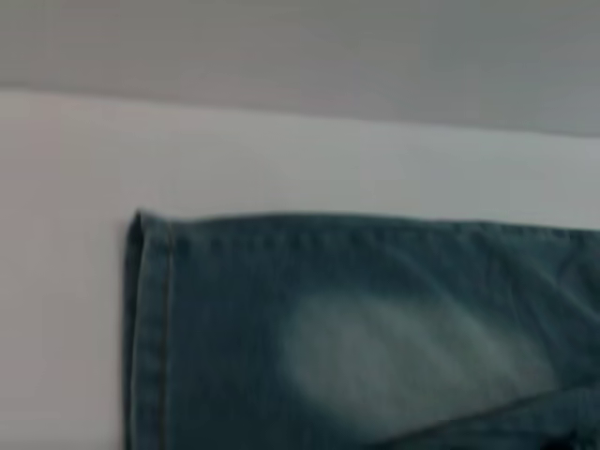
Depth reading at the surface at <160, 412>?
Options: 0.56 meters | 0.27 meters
0.27 meters
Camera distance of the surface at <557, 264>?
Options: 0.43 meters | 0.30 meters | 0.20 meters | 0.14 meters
0.43 meters
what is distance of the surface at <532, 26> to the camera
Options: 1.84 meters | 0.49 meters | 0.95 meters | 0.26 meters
0.49 meters
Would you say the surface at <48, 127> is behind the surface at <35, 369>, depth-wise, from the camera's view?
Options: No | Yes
Yes
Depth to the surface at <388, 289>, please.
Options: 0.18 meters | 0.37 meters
0.37 meters
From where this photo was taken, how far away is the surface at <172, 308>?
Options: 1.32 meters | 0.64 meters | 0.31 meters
0.31 meters
